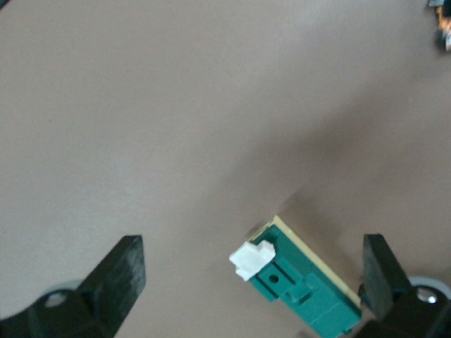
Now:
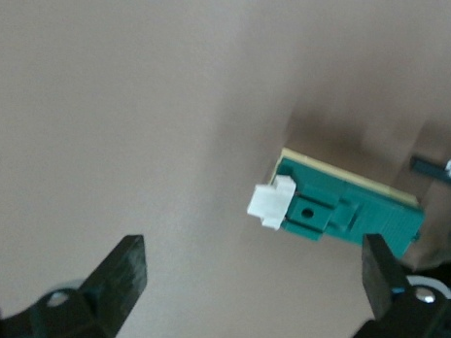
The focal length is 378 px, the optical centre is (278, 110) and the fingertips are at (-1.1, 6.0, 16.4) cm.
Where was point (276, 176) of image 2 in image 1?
[262, 239]
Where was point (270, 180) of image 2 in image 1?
[254, 237]
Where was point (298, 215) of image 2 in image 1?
[266, 277]
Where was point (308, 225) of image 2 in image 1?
[270, 288]
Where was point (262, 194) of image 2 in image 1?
[247, 251]
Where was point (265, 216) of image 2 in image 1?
[240, 267]
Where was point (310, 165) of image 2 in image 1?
[292, 240]
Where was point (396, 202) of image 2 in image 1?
[346, 299]
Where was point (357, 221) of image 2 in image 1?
[308, 301]
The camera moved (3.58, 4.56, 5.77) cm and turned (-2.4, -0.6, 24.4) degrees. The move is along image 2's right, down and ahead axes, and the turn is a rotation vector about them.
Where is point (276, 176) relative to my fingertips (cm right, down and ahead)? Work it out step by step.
Match in image 1: (262, 239)
Lens distortion: small
With the camera's turn undone = (262, 239) rotated by (2.4, 0.6, -24.4) degrees = (317, 216)
Disparity in x = 317 - 276 = 41 px
Pixels from centre = 317 - 278 = 39 px
Depth = (focal length * move right - pixels from centre * move ahead) / disparity = (378 * 3.58 - 39 * 5.77) / 41 = (1353.24 - 225.03) / 41 = 1128.21 / 41 = 27.5 cm
Right of the camera = (x - centre x) * depth / focal length = (276 - 278) * 27.5 / 378 = -0.1 cm
Down from the camera = (y - centre y) * depth / focal length = (176 - 110) * 27.5 / 378 = 4.8 cm
From the fingertips = (right, down, depth) - fingertips = (-0.1, 4.8, 27.5) - (-1.1, 6.0, 16.4) = (1.0, -1.2, 11.1) cm
Between the fingers? no
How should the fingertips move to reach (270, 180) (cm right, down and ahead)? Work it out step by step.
Match in image 1: (254, 237)
Lens distortion: small
With the camera's turn undone = (254, 237) rotated by (2.4, 0.6, -24.4) degrees = (309, 218)
Disparity in x = 309 - 270 = 39 px
Pixels from centre = 309 - 278 = 31 px
Depth = (focal length * move right - pixels from centre * move ahead) / disparity = (378 * 3.58 - 31 * 5.77) / 39 = (1353.24 - 178.87) / 39 = 1174.37 / 39 = 30.1 cm
Right of the camera = (x - centre x) * depth / focal length = (270 - 278) * 30.1 / 378 = -0.6 cm
Down from the camera = (y - centre y) * depth / focal length = (180 - 110) * 30.1 / 378 = 5.6 cm
From the fingertips = (right, down, depth) - fingertips = (-0.6, 5.6, 30.1) - (-1.1, 6.0, 16.4) = (0.5, -0.4, 13.7) cm
Between the fingers? no
